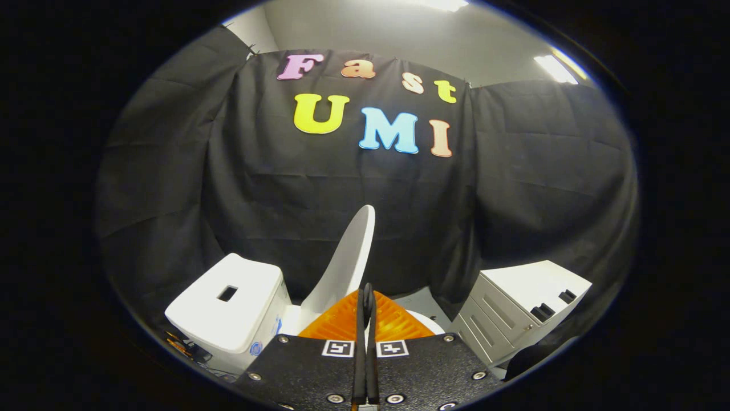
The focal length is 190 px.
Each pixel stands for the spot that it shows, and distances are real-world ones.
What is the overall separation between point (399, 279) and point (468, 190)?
883 millimetres

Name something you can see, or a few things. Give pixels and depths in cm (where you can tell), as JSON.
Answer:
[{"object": "white toilet tank", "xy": [227, 308], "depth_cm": 23.4}, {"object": "white toilet lid", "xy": [348, 257]}, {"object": "white drawer cabinet", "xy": [522, 310]}]

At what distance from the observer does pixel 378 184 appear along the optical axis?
3.451ft

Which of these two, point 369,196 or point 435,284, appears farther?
point 435,284

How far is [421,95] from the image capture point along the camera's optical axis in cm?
107.5

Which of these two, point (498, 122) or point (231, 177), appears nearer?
point (231, 177)

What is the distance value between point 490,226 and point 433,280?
674mm

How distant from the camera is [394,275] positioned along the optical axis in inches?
47.37

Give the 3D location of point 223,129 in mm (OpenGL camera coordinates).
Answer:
(-875, 576, -745)

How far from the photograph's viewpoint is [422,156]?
111.7 centimetres

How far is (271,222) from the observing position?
0.932 meters

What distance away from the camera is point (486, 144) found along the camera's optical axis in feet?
3.459

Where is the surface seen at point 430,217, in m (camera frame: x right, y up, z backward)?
(0.413, -0.035, -1.214)

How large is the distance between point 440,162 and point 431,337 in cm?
127.7

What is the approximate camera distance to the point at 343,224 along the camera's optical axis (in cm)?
103.0

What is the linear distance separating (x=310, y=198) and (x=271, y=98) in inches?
31.29

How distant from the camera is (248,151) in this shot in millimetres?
832

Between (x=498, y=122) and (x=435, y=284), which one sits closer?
(x=498, y=122)
